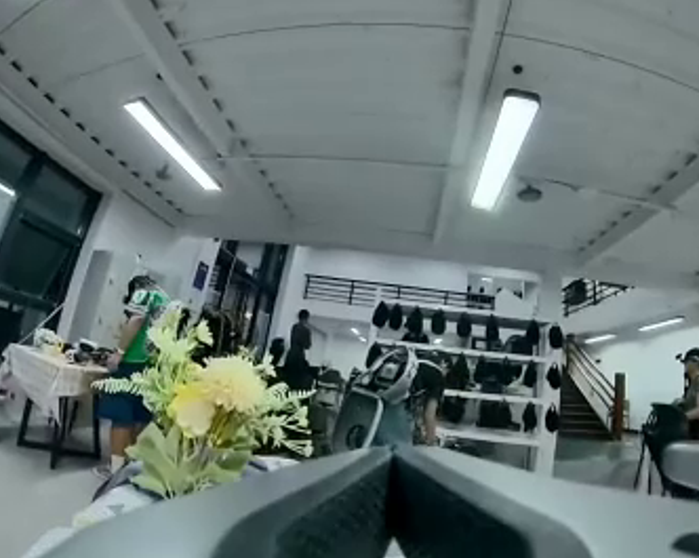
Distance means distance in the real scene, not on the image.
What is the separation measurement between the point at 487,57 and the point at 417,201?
1.811 m

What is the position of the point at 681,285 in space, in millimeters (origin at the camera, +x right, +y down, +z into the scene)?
(4487, 36, 2995)

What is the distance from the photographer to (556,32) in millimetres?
1222

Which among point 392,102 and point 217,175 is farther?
point 217,175

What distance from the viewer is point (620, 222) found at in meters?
2.567

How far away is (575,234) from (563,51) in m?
2.355

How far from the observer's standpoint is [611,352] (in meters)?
4.718

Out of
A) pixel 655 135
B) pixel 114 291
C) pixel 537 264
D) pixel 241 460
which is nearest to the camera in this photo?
pixel 241 460

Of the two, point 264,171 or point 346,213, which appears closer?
point 264,171

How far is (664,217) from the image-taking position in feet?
7.303

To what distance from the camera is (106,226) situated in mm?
3263

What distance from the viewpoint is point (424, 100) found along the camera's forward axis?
1940 millimetres

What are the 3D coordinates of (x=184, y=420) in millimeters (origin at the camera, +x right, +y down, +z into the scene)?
(-159, 131, 272)

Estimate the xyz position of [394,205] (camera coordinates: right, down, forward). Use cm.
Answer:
(47.6, -79.4, 333.2)

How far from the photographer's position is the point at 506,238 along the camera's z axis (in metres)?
3.529

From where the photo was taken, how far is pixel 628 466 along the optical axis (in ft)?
8.904

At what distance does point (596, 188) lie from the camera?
2.254 m

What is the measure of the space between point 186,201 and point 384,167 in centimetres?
280.8

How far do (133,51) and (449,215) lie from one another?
117.75 inches

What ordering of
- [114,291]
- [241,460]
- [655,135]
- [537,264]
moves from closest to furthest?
1. [241,460]
2. [655,135]
3. [114,291]
4. [537,264]

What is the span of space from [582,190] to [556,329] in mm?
1382

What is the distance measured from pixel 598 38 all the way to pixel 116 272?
4.415 m

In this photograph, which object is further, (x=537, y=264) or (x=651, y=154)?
(x=537, y=264)
